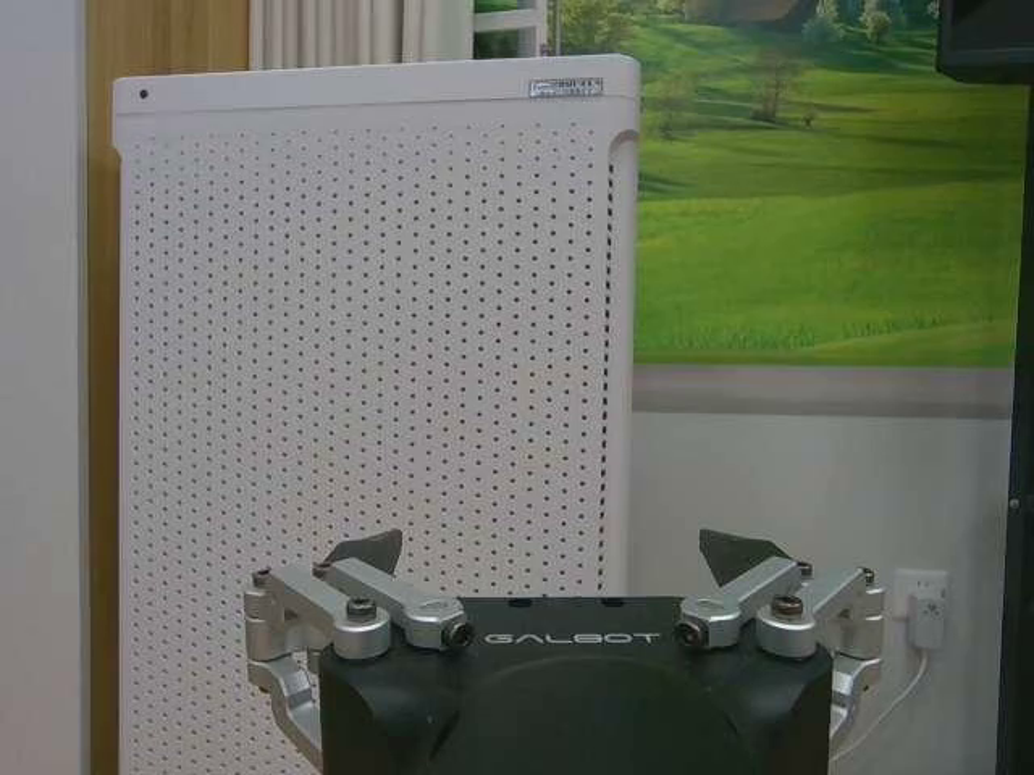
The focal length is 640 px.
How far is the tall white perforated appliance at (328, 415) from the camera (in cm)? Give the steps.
True size ≈ 54.0 cm
Edges: (121, 418), (628, 413)
Size in the image = √((628 - 121)² + (418 - 413)²) = 507 px
Distance = focal length · true size / size in the image = 640 · 54.0 / 507 = 68.2 cm
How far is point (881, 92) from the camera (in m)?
1.04
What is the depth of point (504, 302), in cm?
62.0
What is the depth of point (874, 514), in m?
1.07
